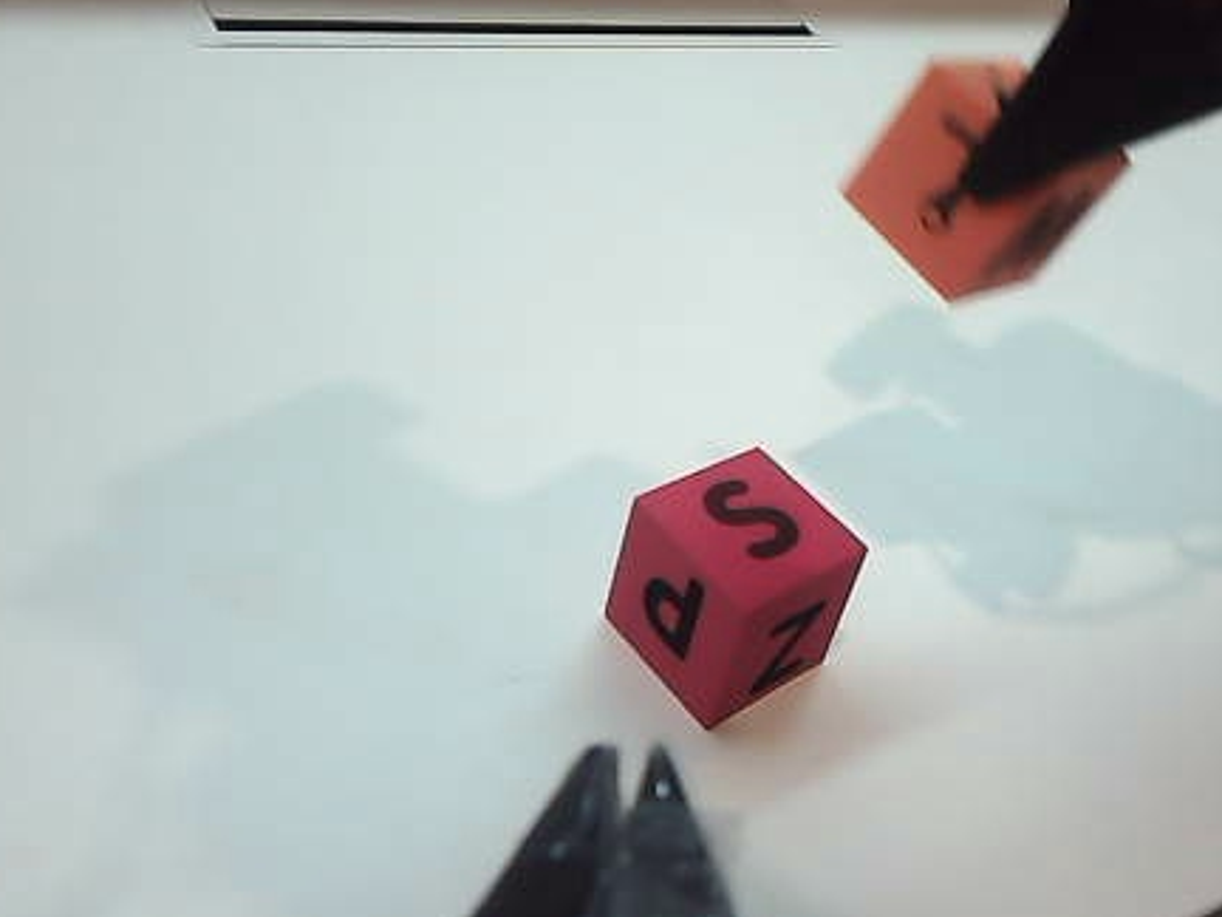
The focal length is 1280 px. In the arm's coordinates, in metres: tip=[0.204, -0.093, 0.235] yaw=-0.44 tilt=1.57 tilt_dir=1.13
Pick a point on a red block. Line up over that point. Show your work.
Red block: at (731, 581)
Going straight down, the gripper lands: below the picture
Error right in the picture: about 0.034 m
Error up in the picture: about 0.202 m
Picture right, in the arm's axes = (cos(yaw), sin(yaw)) = (cos(-0.44), sin(-0.44)) = (0.905, -0.426)
Picture up, in the arm's axes = (-sin(yaw), cos(yaw)) = (0.426, 0.905)
Move = error right * picture right + error up * picture up = 0.034 * (0.905, -0.426) + 0.202 * (0.426, 0.905) = (0.117, 0.168) m
Target = tip + move = (0.204, -0.093) + (0.117, 0.168) = (0.321, 0.075) m
Length of the move = sqrt(0.117^2 + 0.168^2) = 0.205 m
Lined up already (within 0.02 m)? 0.205 >= 0.02, so no
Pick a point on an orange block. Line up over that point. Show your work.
Orange block: at (912, 179)
Going straight down, the gripper lands: below the picture
Error right in the picture: about 0.066 m
Error up in the picture: about 0.271 m
Picture right, in the arm's axes = (cos(yaw), sin(yaw)) = (cos(-0.44), sin(-0.44)) = (0.905, -0.426)
Picture up, in the arm's axes = (-sin(yaw), cos(yaw)) = (0.426, 0.905)
Move = error right * picture right + error up * picture up = 0.066 * (0.905, -0.426) + 0.271 * (0.426, 0.905) = (0.175, 0.217) m
Target = tip + move = (0.204, -0.093) + (0.175, 0.217) = (0.379, 0.124) m
Length of the move = sqrt(0.175^2 + 0.217^2) = 0.279 m
Lined up already (within 0.02 m)? 0.279 >= 0.02, so no
